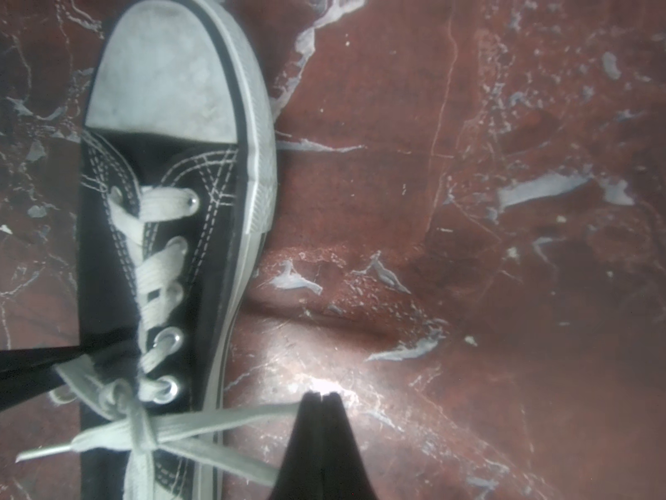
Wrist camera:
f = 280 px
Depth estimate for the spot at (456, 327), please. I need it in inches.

around 5.2 in

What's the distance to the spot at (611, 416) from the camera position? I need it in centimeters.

around 12.7 cm

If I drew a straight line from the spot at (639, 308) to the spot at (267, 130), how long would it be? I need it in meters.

around 0.167 m

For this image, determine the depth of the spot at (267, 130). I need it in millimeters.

around 113 mm

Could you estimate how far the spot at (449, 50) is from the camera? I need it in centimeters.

around 12.3 cm

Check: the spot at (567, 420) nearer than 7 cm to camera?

no

